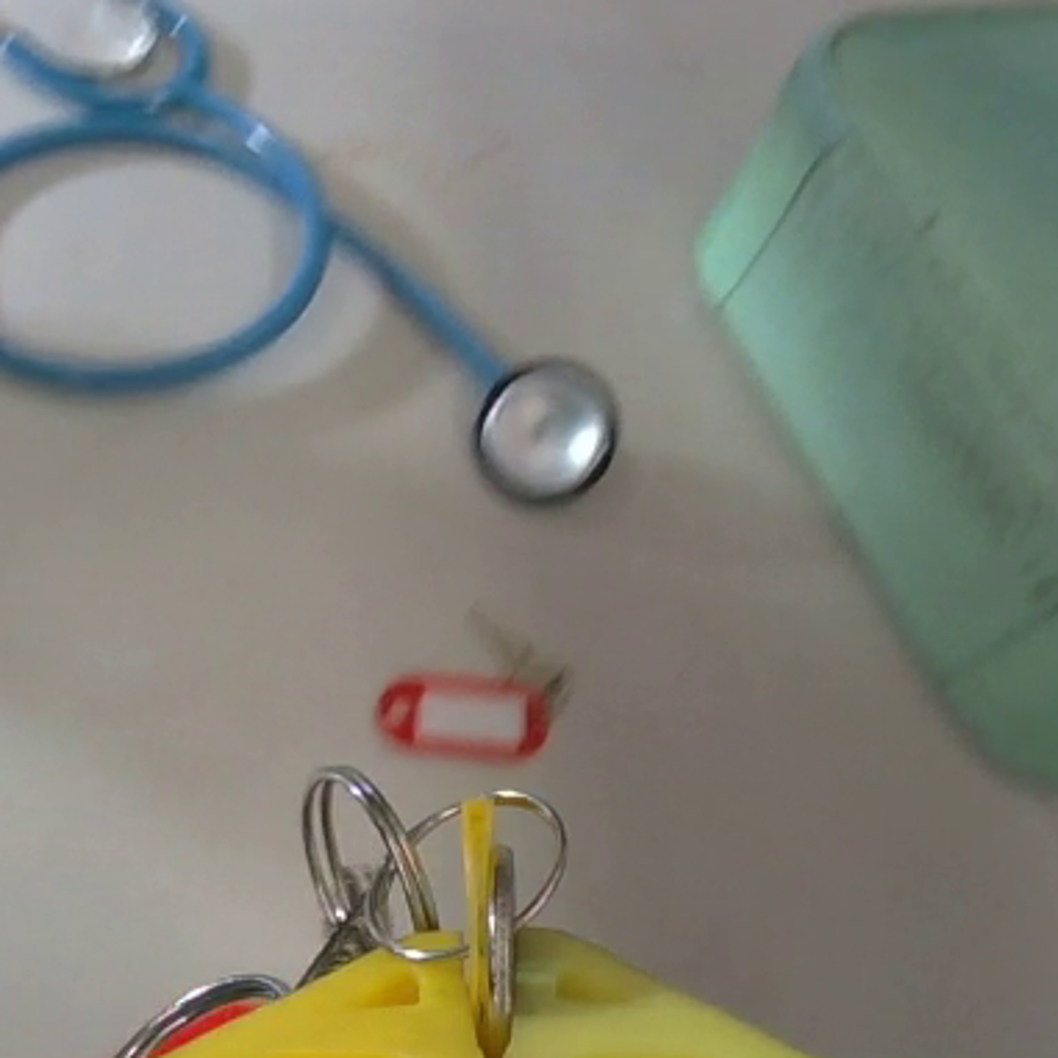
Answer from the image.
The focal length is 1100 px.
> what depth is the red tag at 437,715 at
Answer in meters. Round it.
0.31 meters.
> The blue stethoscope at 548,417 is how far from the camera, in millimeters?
346 millimeters.
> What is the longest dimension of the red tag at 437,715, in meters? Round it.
0.05 meters.
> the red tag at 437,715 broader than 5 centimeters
No.
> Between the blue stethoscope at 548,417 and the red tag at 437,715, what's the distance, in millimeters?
104 millimeters.
